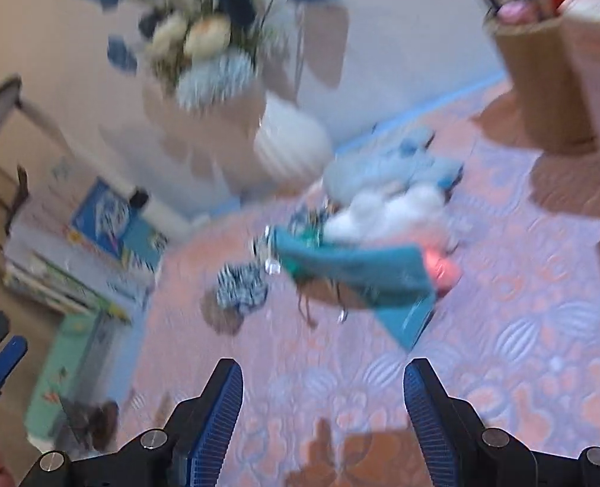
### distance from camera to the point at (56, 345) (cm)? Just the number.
63.8

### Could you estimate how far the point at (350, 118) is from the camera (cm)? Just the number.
49.1

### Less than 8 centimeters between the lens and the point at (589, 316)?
no

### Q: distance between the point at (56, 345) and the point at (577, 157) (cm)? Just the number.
90.1

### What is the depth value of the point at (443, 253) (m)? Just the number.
0.257

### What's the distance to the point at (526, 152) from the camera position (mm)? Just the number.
271

